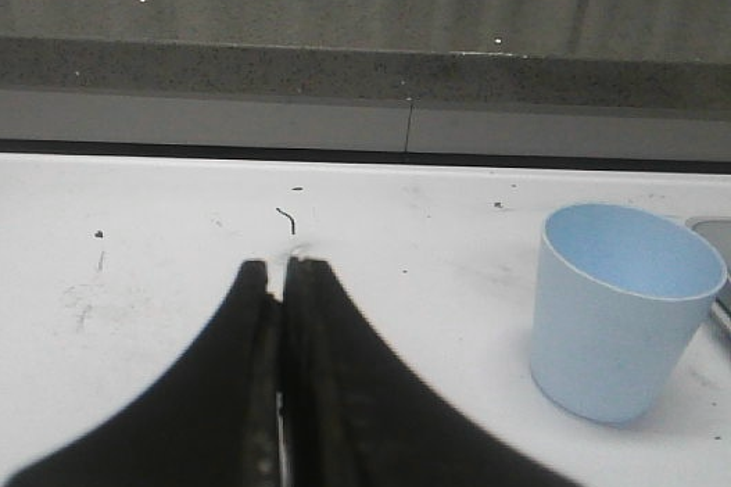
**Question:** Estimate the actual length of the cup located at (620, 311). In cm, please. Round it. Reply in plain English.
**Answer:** The longest visible dimension of the cup located at (620, 311) is 10 centimeters.

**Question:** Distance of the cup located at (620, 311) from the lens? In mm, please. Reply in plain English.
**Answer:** The z-distance from the camera to the cup located at (620, 311) is 287 millimeters.

